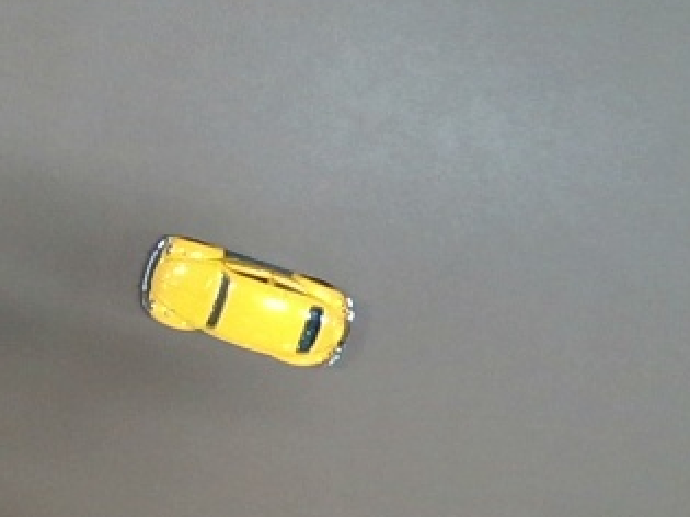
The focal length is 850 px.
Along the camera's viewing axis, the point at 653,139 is 469 mm out.
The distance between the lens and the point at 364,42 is 448 mm.
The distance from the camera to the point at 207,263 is 431 mm.
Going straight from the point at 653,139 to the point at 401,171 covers 132 mm.
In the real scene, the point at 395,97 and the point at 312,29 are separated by 56 mm, point to point.
